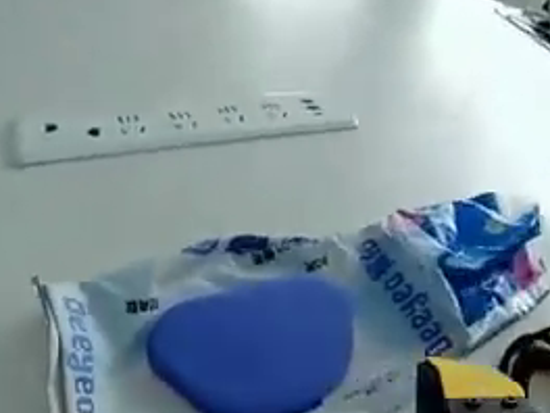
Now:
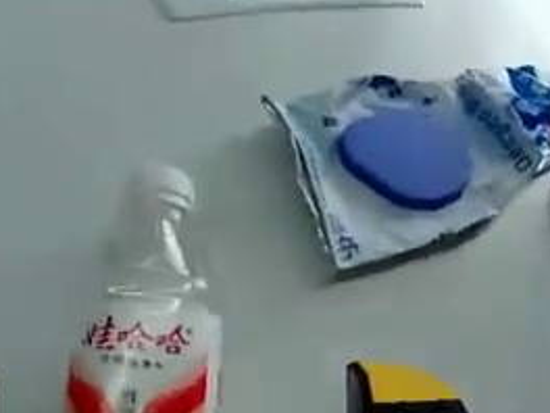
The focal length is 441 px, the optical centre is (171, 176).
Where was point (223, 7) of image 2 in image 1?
[83, 149]
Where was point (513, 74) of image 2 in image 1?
[462, 209]
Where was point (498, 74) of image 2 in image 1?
[439, 212]
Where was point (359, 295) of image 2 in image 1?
out of view
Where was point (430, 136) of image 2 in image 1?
[296, 320]
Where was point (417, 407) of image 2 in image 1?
on the gripper
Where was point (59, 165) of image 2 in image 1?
out of view
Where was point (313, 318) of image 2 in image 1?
out of view
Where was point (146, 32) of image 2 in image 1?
out of view
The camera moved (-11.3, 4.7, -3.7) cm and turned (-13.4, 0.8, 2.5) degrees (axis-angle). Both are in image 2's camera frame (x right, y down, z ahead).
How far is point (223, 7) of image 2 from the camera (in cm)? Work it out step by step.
In image 1: (83, 149)
Lens distortion: too large to triangulate
Estimated depth ≈ 33.4 cm
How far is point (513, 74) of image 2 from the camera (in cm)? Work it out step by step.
In image 1: (462, 209)
Lens distortion: too large to triangulate
Estimated depth ≈ 32.2 cm
